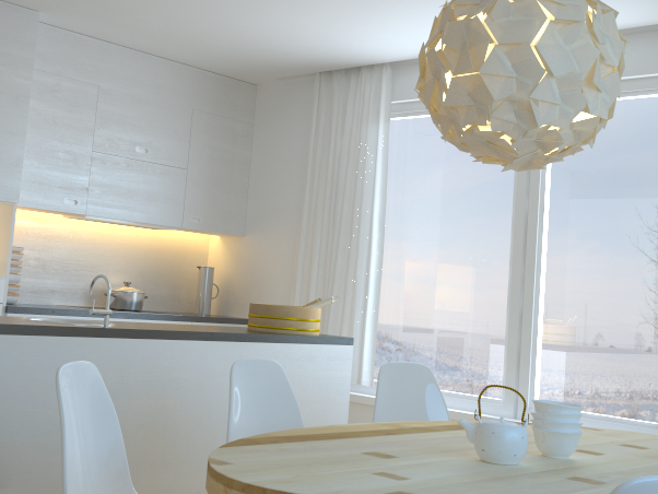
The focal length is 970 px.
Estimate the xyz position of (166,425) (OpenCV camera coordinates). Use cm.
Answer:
(-70, 76, 415)

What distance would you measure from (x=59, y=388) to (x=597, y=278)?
11.6 feet

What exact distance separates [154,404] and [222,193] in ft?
10.2

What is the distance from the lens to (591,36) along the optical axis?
281 centimetres

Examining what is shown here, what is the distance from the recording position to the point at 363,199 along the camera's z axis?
633 centimetres

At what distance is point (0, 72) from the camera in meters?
5.46

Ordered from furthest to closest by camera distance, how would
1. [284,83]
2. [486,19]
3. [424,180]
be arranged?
1. [284,83]
2. [424,180]
3. [486,19]

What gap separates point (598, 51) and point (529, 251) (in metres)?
2.94

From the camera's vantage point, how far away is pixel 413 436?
10.3 ft

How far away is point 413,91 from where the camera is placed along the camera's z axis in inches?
246

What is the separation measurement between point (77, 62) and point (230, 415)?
3.44 metres

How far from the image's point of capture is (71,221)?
652 cm

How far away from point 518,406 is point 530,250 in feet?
2.91

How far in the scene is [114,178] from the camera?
6307 mm

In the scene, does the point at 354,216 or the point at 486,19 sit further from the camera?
the point at 354,216

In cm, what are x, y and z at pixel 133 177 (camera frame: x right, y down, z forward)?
(-131, -47, 643)

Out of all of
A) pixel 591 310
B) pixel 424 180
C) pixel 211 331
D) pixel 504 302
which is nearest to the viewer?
pixel 211 331

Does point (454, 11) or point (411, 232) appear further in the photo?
point (411, 232)

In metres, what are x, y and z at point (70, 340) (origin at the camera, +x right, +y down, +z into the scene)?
(-1.02, 0.37, 3.78)

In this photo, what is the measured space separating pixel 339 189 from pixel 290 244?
635mm

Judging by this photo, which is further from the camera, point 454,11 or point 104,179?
point 104,179

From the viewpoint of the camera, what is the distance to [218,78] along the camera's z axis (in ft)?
22.8

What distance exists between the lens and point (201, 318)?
664 cm
